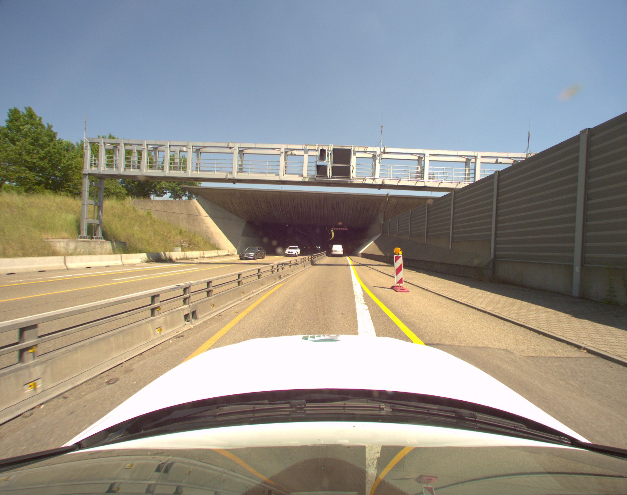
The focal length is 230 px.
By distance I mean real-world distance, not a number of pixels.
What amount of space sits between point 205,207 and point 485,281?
3722 cm

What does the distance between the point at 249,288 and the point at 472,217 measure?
1302 cm

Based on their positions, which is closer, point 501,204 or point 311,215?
point 501,204

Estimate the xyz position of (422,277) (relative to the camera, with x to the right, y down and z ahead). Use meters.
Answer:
(5.61, 1.66, 12.54)

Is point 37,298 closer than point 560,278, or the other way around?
point 37,298

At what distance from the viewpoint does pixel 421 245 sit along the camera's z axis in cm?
2009

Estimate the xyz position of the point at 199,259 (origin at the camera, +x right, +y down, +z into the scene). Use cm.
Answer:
(-1352, 149, 2678)

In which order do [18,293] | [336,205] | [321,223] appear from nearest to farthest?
1. [18,293]
2. [336,205]
3. [321,223]

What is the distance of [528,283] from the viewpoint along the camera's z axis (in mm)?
9429

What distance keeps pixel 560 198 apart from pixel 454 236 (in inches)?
278

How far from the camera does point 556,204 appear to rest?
845 centimetres

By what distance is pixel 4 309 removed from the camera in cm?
566

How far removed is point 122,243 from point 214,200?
18.1 metres

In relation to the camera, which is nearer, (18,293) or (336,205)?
(18,293)

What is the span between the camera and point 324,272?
47.9 ft

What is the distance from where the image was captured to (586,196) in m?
7.48

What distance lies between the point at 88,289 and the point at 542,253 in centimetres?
1668

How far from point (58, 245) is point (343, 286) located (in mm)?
20156

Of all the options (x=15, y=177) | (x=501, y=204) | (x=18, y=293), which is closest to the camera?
(x=18, y=293)

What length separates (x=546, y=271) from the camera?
8.67 metres

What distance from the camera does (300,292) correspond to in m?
8.07

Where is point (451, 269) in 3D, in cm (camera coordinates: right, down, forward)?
(795, 139, 1399)

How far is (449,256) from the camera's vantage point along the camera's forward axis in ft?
48.7
